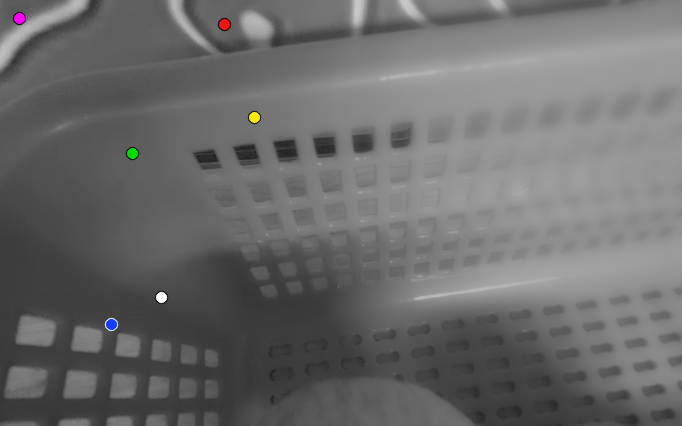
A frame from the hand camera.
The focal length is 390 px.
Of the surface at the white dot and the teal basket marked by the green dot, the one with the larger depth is the surface at the white dot.
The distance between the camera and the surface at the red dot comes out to nineteen centimetres.
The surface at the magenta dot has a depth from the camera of eighteen centimetres.
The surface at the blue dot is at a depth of eleven centimetres.
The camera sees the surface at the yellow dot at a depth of ten centimetres.
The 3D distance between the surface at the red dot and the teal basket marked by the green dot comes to eleven centimetres.
